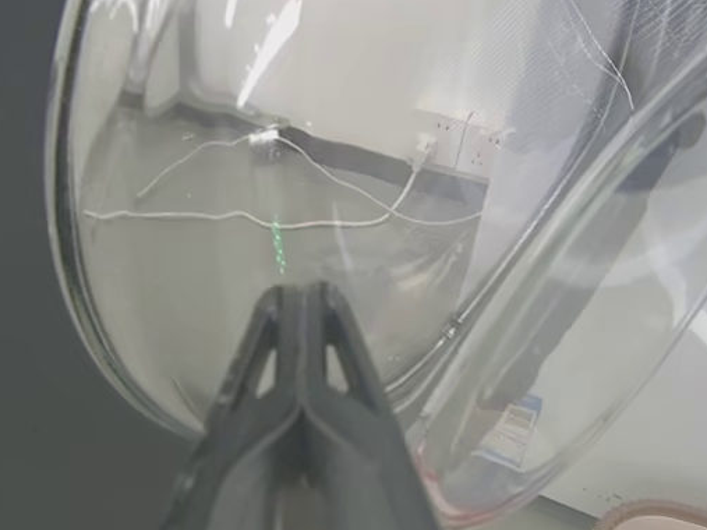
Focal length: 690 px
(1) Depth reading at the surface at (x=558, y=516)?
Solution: Roughly 691 millimetres.
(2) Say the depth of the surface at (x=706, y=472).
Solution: Roughly 594 millimetres.
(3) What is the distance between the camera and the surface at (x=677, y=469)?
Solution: Roughly 604 millimetres.
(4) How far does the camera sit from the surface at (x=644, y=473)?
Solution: Roughly 620 millimetres.
